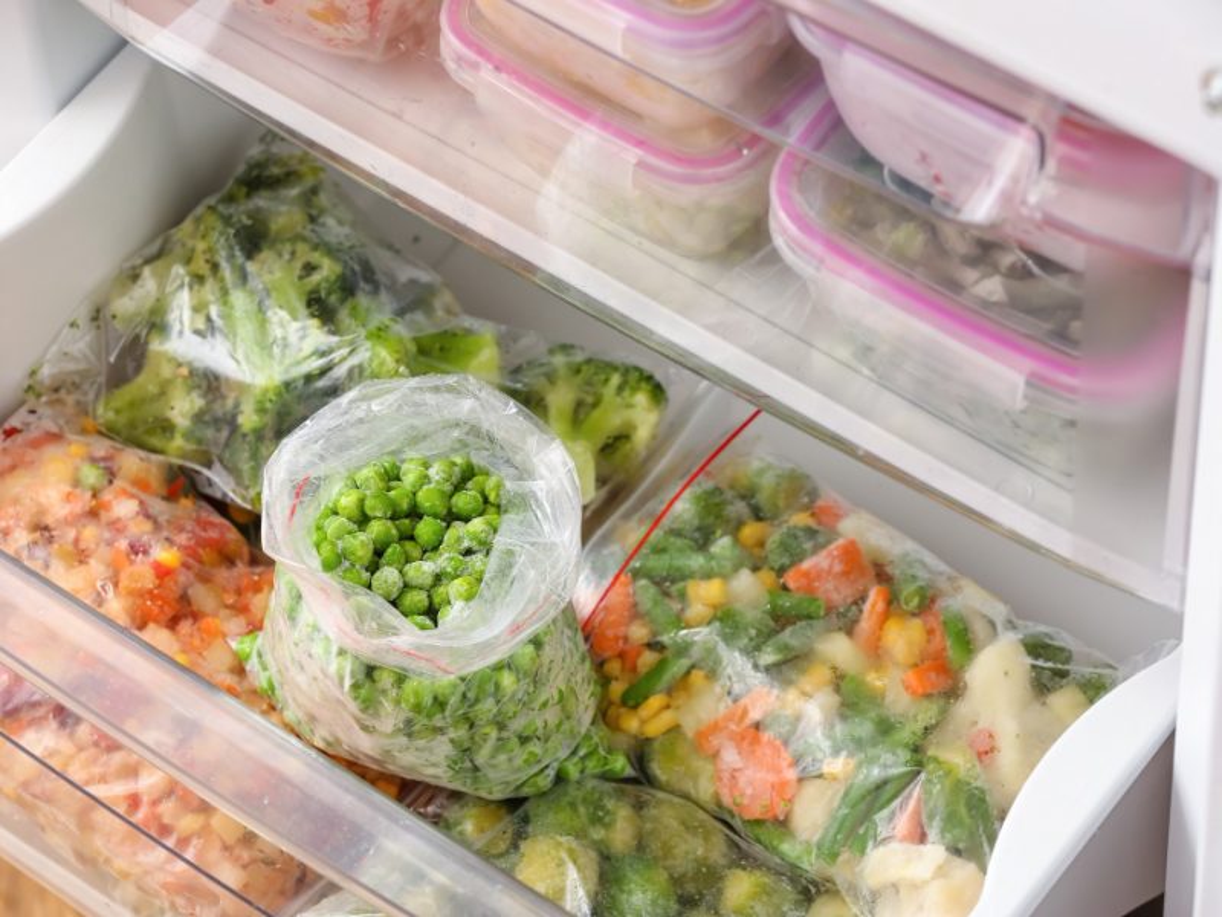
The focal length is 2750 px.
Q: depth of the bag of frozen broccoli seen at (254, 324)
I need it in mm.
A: About 1202 millimeters
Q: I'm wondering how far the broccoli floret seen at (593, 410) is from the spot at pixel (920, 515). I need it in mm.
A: About 153 millimeters
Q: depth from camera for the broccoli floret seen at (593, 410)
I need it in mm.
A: About 1220 millimeters
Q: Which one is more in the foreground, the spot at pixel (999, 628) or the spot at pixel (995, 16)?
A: The spot at pixel (995, 16)
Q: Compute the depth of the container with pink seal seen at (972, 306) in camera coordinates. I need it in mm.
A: About 957 millimeters
